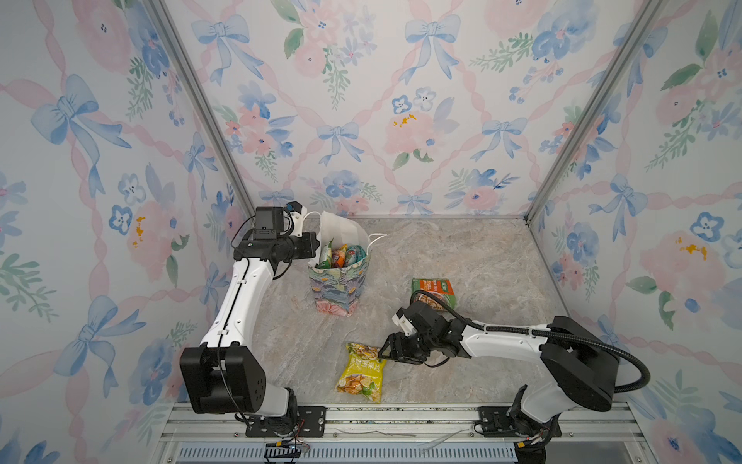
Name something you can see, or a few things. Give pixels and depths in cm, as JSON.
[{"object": "aluminium front frame rail", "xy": [355, 433], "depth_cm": 74.2}]
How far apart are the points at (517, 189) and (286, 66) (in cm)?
93.3
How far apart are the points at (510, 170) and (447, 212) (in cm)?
29.3
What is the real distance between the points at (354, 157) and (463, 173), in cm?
42.2
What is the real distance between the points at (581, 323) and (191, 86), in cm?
141.8
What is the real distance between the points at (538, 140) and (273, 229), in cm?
94.0
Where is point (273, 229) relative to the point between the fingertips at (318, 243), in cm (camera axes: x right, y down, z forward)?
-5.5, -2.5, -21.0
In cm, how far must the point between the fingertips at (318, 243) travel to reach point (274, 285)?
30.9
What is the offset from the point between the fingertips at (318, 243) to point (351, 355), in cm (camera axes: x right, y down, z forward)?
9.5, 31.8, -1.2
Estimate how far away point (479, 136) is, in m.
0.993
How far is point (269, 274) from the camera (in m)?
0.555
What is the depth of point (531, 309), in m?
0.961
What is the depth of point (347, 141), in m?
1.006
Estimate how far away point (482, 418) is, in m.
0.757
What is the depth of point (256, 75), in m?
0.843
